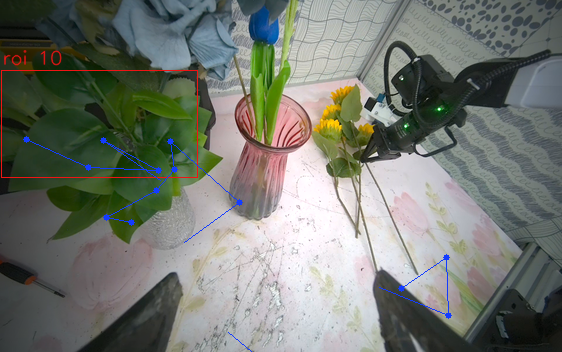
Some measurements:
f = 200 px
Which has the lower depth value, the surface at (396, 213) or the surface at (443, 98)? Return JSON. {"estimate": "surface at (443, 98)"}
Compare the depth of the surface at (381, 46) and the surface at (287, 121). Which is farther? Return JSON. {"estimate": "surface at (381, 46)"}
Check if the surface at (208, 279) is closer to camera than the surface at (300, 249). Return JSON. {"estimate": true}
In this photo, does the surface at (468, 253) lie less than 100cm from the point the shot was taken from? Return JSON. {"estimate": true}
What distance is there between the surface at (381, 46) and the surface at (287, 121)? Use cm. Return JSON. {"estimate_cm": 71}
